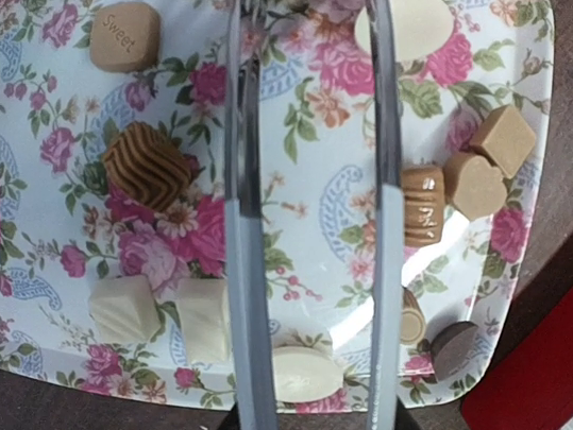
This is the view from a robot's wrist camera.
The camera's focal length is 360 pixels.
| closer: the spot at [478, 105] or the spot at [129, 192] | The spot at [129, 192]. |
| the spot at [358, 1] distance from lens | 12.1 cm. |
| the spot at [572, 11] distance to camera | 12.2 cm. |
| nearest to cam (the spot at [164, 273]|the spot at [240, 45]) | The spot at [240, 45]. |
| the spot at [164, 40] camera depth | 12.2 cm. |
